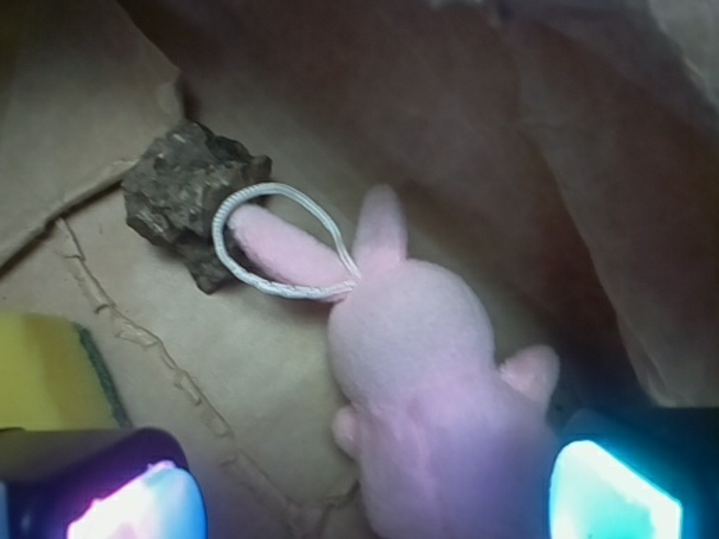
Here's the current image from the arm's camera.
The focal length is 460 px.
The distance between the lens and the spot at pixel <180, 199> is 97 millimetres.
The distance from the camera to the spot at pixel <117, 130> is 129 millimetres.
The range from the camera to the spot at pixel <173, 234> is 107 millimetres.
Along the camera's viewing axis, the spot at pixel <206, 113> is 132 millimetres out.
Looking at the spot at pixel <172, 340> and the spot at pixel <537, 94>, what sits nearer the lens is the spot at pixel <537, 94>.
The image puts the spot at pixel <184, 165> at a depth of 105 millimetres.
